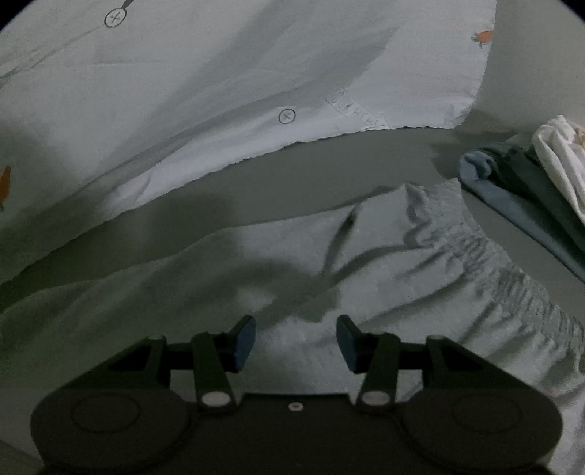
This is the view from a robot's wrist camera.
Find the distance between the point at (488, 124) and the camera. It's about 46.7cm away.
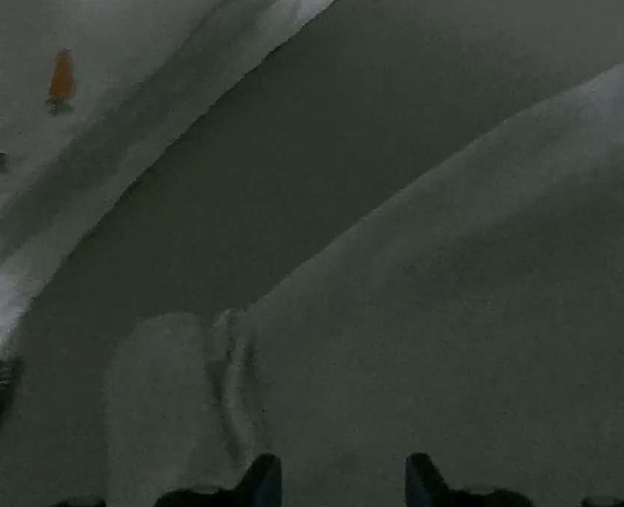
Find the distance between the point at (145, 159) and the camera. It's about 59.2cm away.
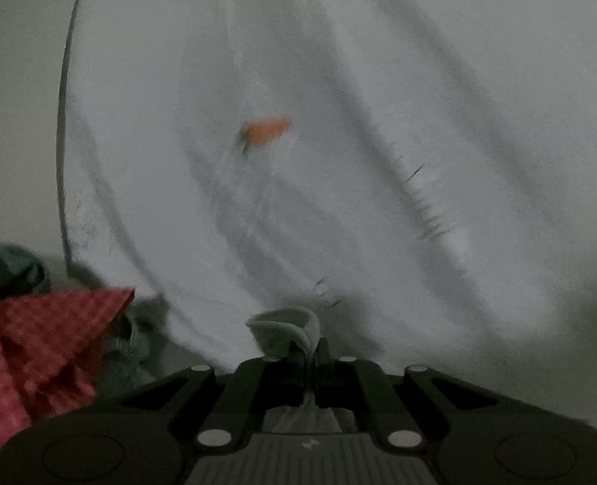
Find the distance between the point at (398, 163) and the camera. It's about 29.2cm away.
